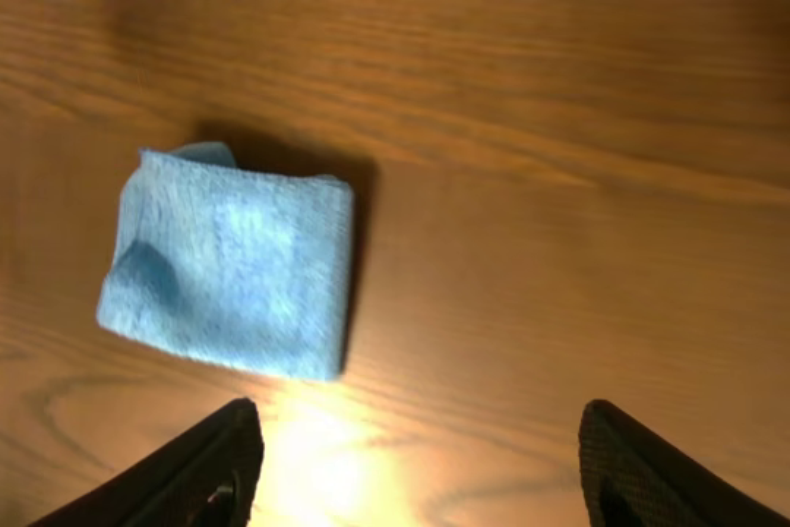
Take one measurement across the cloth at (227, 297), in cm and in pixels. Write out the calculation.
Physical span ≈ 12.4 cm
Edge pixels: (213, 364), (253, 173)
Span in pixels = sqrt((253 - 213)^2 + (364 - 173)^2) = 195 px
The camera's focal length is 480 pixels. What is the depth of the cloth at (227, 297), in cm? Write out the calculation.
Depth = focal length * physical span / span in pixels = 480 * 12.4 / 195 = 30.5 cm
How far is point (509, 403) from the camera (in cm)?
30.5
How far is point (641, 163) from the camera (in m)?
0.296
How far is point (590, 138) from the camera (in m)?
0.300
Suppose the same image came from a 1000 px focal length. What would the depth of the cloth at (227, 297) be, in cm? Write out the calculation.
Depth = focal length * physical span / span in pixels = 1000 * 12.4 / 195 = 63.6 cm
